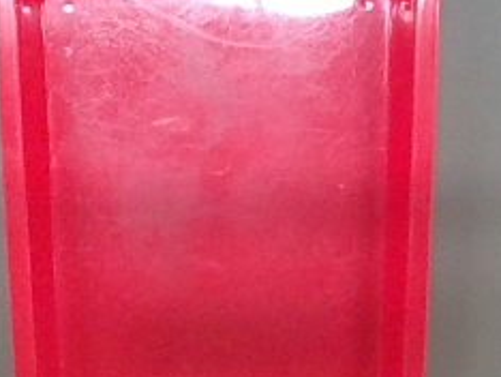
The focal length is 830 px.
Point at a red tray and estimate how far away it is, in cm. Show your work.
Location: (217, 99)
Opposite edges: (7, 199), (430, 196)
Span in pixels = sqrt((430 - 7)^2 + (199 - 196)^2) = 423 px
True span ≈ 26.2 cm
Distance from the camera = focal length * true span / span in pixels = 830 * 26.2 / 423 = 51.4 cm
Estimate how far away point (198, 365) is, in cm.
56.2
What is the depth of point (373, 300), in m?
0.55
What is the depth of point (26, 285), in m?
0.52
